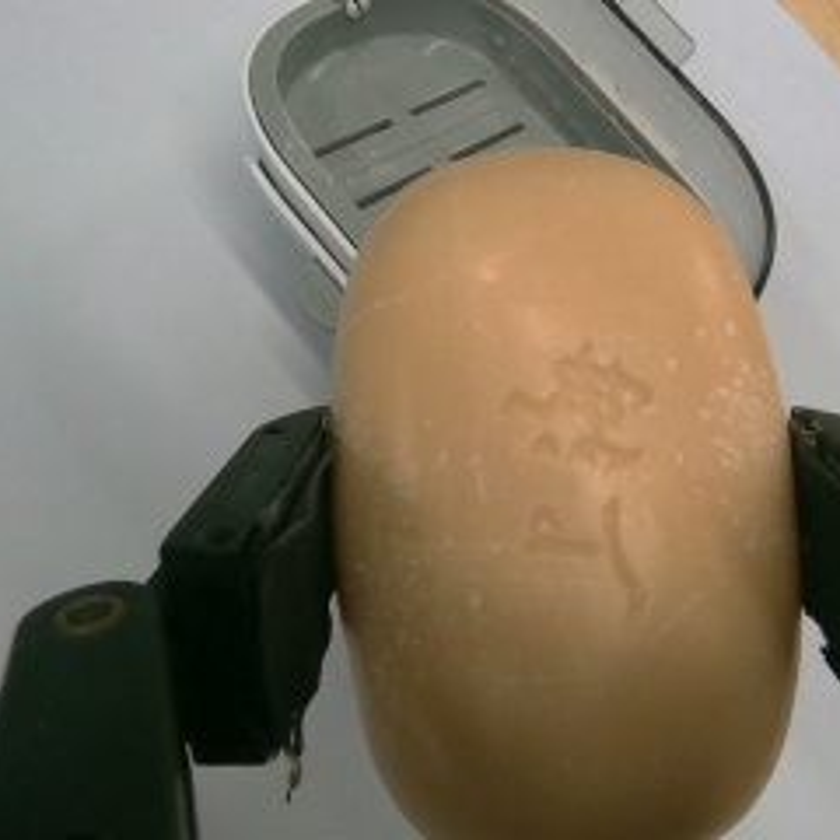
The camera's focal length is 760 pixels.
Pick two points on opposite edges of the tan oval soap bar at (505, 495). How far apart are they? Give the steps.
Actual size ≈ 5.1 cm
Edges: (337, 495), (789, 495)
Size in the image = 789 - 337 = 452 px
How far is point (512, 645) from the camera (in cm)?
7.4
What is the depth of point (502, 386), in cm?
7.9
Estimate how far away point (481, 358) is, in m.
0.081
